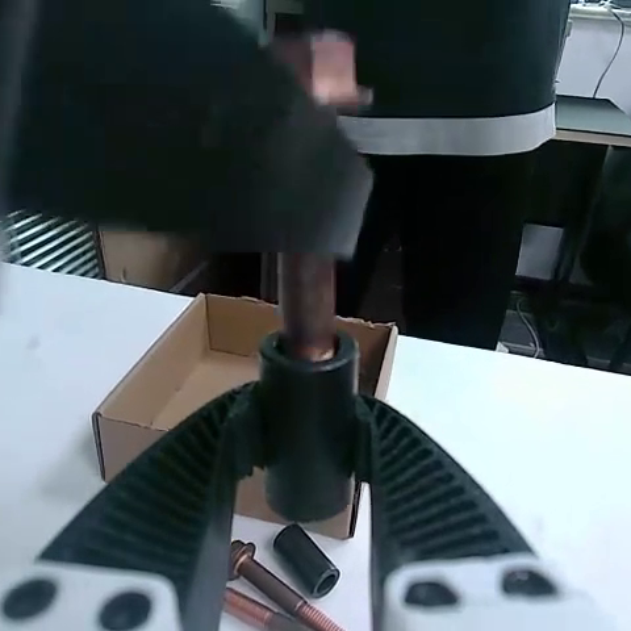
[request] What is the maximum extent of the loose sleeve at (306, 560)? A rough figure will do. Answer in a sentence.
[reply] It's about 37 millimeters long.
[request] Find the distance between the black sleeve at (309, 429) and the camera. A rough figure will do. Tell me briefly.
[reply] Around 121 millimeters.
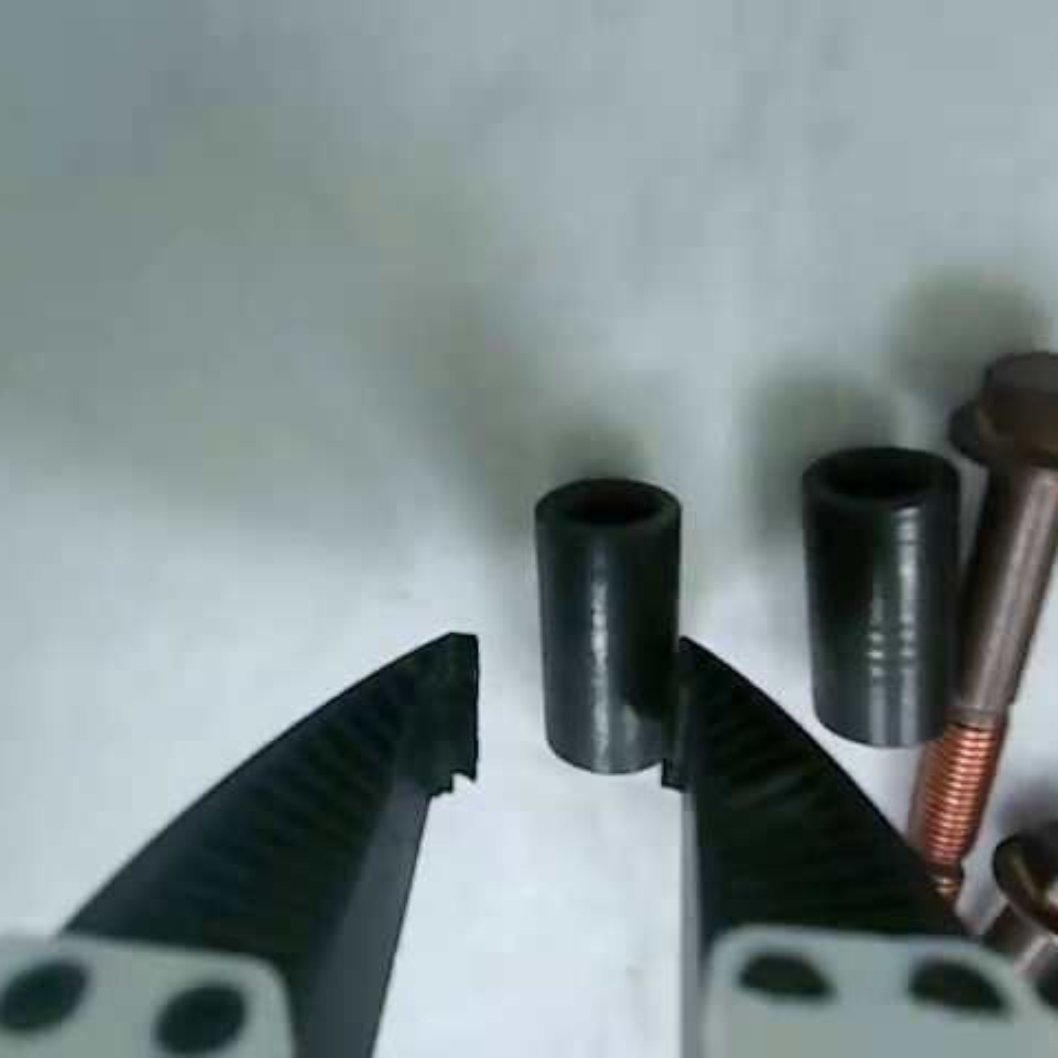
[request] What is the maximum extent of the upright sleeve? A rough figure will do. Answer in a sentence.
[reply] It's about 38 millimeters long.
[request] Find the distance between the bolt and the camera. A rough figure will do. Tell me briefly.
[reply] Around 121 millimeters.
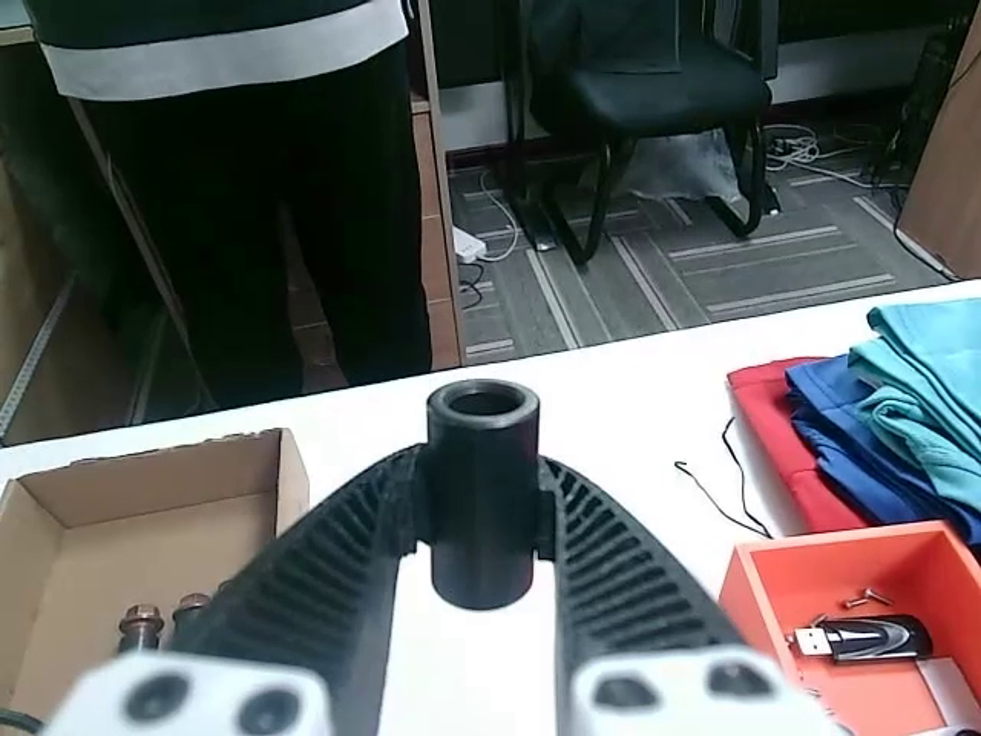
[request] What is the maximum extent of the matt black sleeve? A rough figure will do. Answer in a sentence.
[reply] It's about 48 millimeters long.
[request] Find the distance between the matt black sleeve and the camera. A rough figure will do. Tell me briefly.
[reply] Around 127 millimeters.
